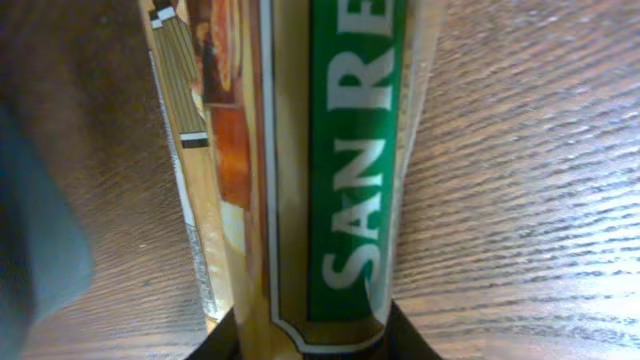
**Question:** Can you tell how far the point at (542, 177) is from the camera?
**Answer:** It's roughly 3.1 in from the lens.

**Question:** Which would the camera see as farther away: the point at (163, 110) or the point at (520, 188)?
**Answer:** I think the point at (163, 110).

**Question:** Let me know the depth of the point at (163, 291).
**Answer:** Approximately 5.7 in.

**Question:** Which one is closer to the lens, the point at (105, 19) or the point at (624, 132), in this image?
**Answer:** Closer: the point at (624, 132)

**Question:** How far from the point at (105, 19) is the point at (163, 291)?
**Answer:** approx 4.4 in

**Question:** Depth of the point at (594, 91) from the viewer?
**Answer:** Approximately 2.7 in.

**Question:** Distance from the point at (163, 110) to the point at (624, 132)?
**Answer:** I'd say 5.0 in.

